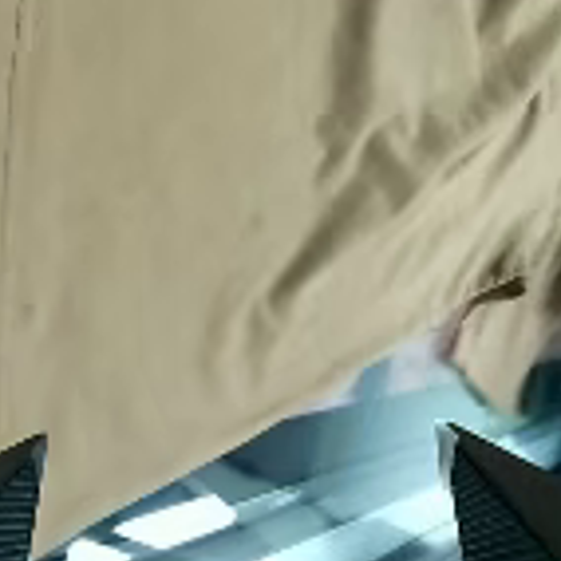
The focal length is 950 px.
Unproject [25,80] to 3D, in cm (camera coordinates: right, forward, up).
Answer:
(-7.0, 26.2, 5.5)

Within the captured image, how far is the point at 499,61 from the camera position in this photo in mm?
492

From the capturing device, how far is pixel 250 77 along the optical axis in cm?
33.9

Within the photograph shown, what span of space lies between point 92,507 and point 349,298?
162 mm

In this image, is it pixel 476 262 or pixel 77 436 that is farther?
pixel 476 262

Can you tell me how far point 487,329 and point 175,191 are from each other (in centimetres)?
35.6

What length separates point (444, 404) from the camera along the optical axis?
646 millimetres

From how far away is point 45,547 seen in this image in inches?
12.74

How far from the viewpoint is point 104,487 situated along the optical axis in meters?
0.342

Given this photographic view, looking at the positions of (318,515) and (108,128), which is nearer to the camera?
(108,128)

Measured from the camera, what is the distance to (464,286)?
0.564m

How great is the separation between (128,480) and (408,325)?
216 millimetres

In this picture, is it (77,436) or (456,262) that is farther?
(456,262)

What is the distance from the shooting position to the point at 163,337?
0.343 m

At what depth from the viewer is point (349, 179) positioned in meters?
0.410

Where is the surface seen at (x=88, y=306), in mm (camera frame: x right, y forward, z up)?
(-62, 307, -8)

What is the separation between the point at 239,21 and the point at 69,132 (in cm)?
8.0

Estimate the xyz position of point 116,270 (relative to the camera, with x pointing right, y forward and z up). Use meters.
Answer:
(-0.054, 0.312, 0.003)

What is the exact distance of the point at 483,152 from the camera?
49.7 cm

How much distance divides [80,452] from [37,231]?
0.087 m

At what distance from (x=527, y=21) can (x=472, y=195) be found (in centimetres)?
9.3
